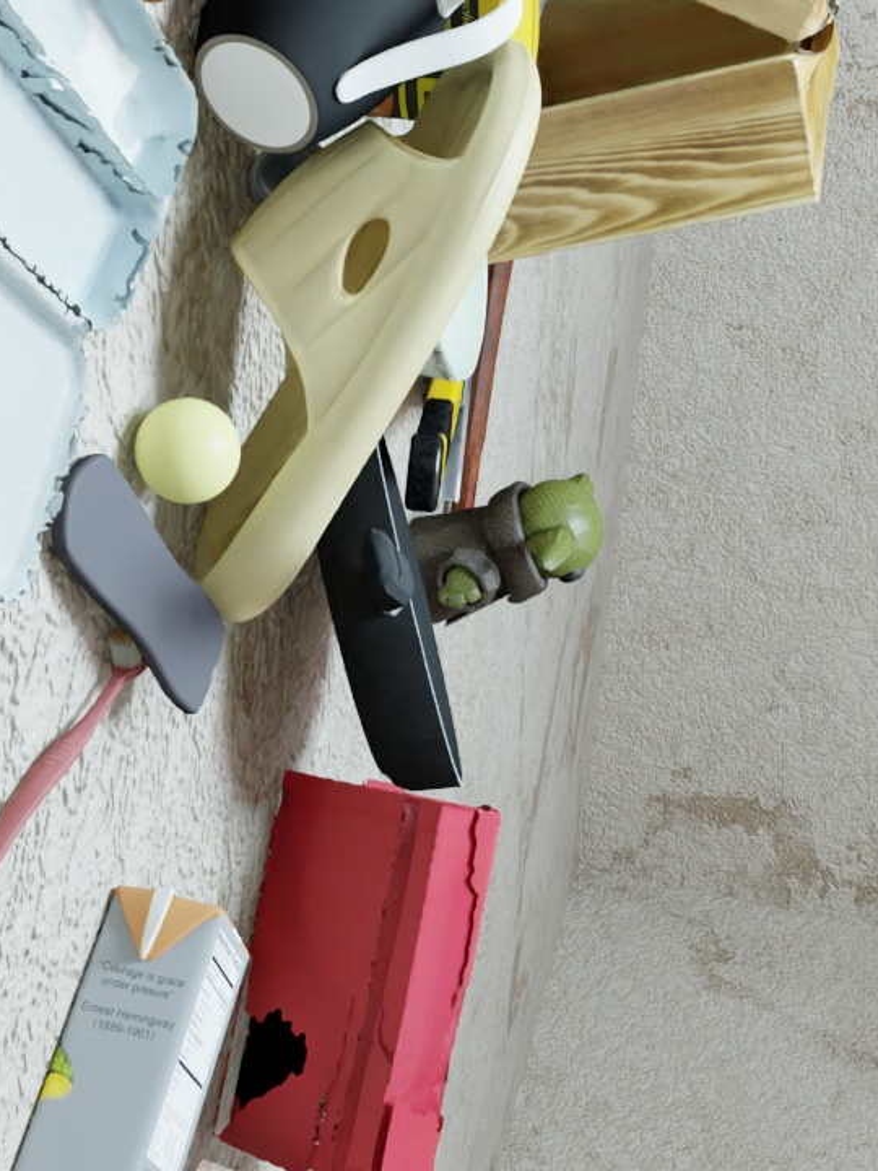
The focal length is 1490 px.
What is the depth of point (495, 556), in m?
1.011
